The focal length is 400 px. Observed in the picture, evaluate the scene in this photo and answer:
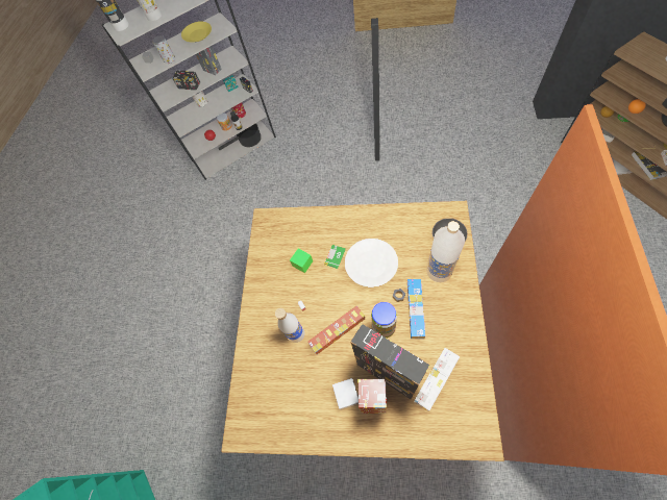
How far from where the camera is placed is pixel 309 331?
1.339 meters

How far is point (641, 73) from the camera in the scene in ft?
7.024

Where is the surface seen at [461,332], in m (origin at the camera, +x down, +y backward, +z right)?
(0.265, -1.282, 0.408)

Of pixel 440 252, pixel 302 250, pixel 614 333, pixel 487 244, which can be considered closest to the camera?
pixel 614 333

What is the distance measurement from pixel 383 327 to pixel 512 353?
0.863 m

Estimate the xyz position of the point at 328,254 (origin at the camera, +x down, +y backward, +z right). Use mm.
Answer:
(17, -1457, -17)

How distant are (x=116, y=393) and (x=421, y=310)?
1880mm

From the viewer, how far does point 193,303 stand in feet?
7.996

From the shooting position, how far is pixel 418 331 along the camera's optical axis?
4.142ft

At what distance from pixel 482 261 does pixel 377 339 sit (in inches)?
61.62

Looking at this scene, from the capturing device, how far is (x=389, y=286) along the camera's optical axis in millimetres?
1378

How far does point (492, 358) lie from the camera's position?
204.4 cm

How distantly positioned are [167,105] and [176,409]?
170.5 cm

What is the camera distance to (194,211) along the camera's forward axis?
107.90 inches

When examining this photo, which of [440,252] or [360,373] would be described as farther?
[360,373]

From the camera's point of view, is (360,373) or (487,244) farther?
(487,244)

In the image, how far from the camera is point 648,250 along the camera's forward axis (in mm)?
2270

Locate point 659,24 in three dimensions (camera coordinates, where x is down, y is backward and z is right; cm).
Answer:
(-120.1, -213.3, 173.3)

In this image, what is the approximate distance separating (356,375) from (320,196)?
5.310 feet

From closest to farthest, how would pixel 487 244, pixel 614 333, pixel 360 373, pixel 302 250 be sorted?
1. pixel 614 333
2. pixel 360 373
3. pixel 302 250
4. pixel 487 244

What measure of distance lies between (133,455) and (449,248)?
6.507 feet

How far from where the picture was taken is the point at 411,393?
1.103 metres
